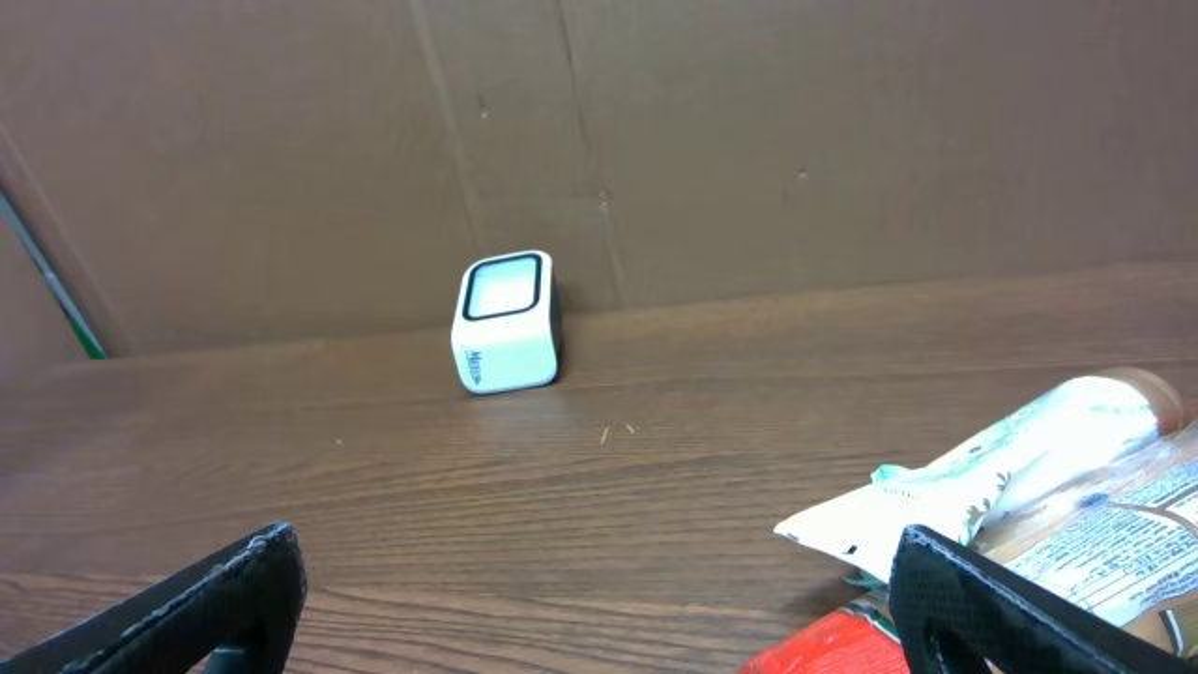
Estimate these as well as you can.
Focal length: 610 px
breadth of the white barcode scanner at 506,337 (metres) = 0.095
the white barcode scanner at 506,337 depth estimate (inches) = 20.4
